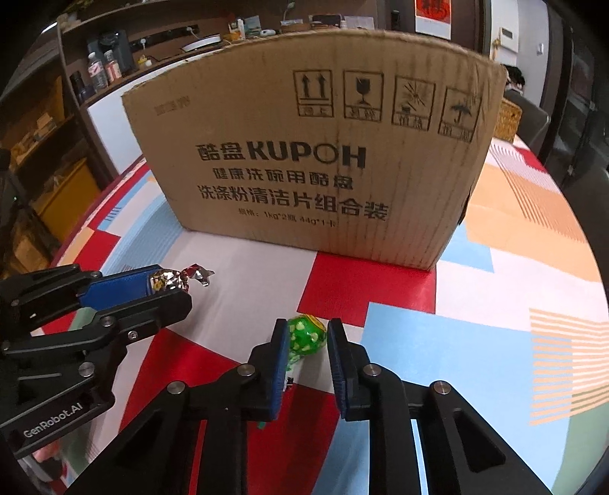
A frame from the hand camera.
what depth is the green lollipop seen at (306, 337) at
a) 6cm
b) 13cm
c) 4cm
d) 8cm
b)
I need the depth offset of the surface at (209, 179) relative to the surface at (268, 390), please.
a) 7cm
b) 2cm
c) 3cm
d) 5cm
a)
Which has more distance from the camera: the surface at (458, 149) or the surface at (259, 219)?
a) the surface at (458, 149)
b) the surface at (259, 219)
b)
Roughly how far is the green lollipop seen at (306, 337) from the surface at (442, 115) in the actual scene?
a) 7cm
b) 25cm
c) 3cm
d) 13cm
d)
